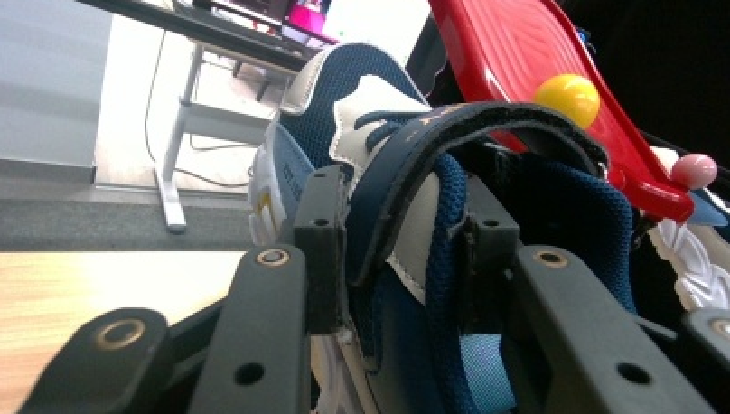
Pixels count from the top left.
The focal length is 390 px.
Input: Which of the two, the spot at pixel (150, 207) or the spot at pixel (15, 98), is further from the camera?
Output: The spot at pixel (150, 207)
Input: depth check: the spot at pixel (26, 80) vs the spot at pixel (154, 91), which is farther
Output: The spot at pixel (154, 91)
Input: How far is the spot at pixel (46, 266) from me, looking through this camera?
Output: Roughly 0.4 m
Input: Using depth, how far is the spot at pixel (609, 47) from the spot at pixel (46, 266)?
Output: Roughly 1.7 m
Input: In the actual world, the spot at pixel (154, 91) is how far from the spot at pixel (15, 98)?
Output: Roughly 0.5 m
